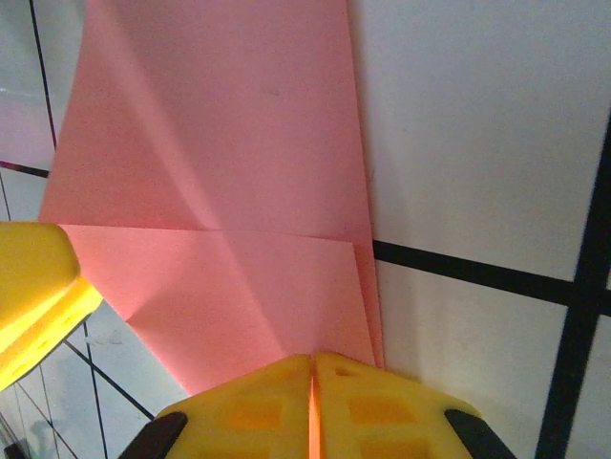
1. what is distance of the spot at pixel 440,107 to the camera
about 6.3 cm
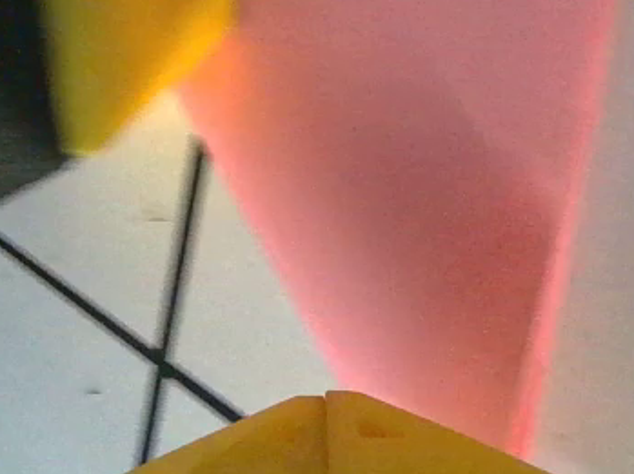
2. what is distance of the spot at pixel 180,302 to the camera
about 13.7 cm
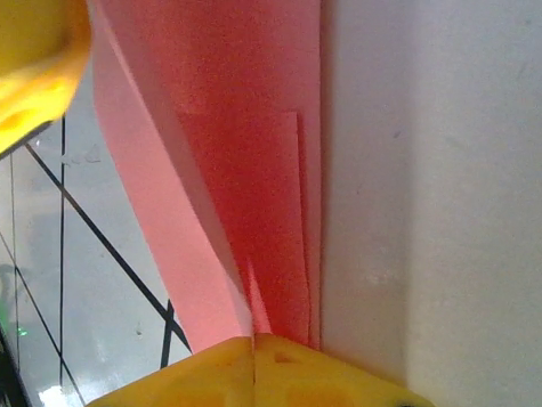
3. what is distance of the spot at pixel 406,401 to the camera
about 6.6 cm
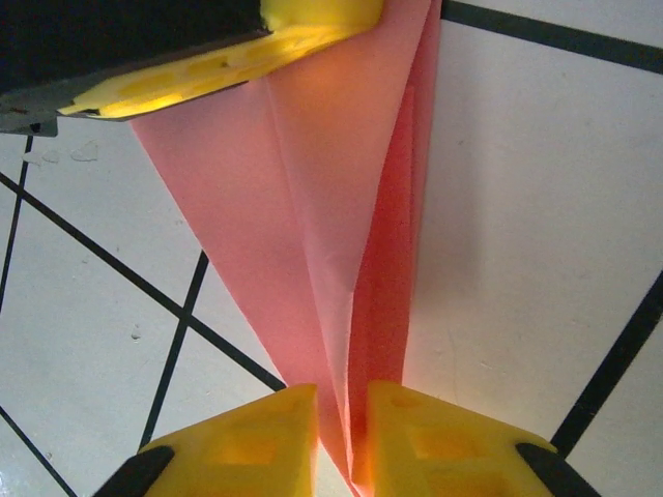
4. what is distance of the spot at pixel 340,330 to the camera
about 9.8 cm
